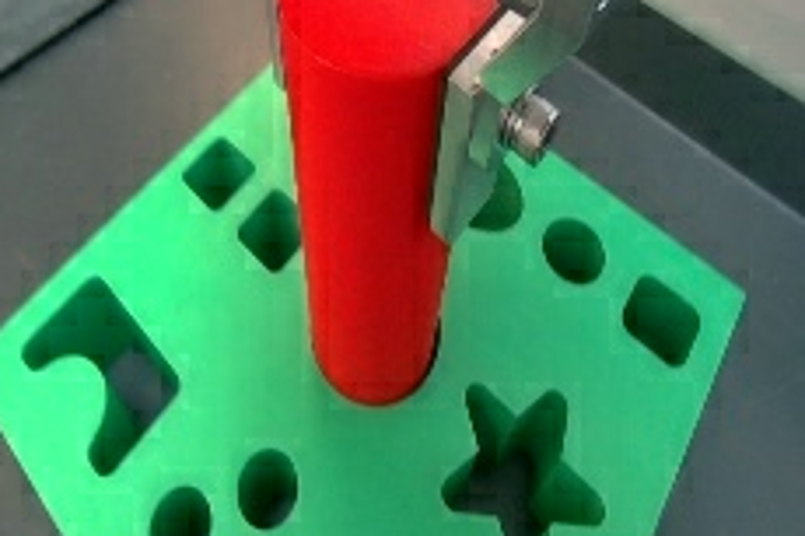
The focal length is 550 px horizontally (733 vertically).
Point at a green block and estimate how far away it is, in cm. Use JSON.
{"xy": [239, 520], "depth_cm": 18.9}
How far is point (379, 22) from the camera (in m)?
0.116
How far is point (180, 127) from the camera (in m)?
0.341
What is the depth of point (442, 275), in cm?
16.9
